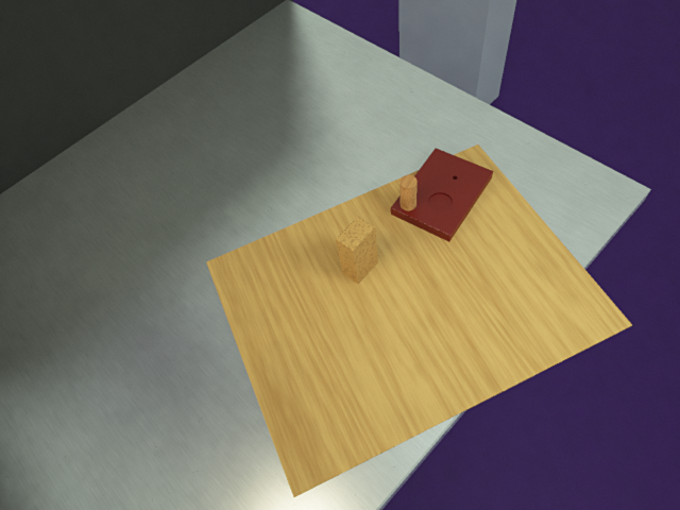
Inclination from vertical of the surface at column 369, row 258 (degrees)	0
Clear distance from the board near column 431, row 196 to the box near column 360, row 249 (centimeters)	7.0
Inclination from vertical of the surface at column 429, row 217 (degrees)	90
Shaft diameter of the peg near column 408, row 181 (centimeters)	2.1
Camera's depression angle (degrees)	58
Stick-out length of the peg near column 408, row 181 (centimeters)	4.7
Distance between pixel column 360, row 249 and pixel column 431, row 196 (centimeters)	15.6
